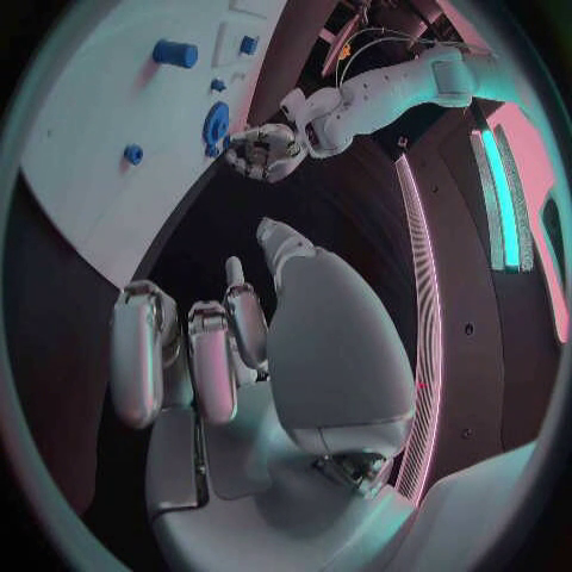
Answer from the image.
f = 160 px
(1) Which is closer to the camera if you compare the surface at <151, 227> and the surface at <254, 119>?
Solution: the surface at <151, 227>
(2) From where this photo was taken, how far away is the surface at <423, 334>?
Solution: 104.1 centimeters
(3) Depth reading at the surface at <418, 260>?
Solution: 128.2 centimeters
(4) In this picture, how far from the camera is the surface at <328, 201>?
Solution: 97.8 centimeters
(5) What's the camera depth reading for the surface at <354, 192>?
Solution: 114.0 centimeters
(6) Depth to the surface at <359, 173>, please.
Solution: 126.3 centimeters
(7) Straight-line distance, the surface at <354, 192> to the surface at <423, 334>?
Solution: 113.9 centimeters
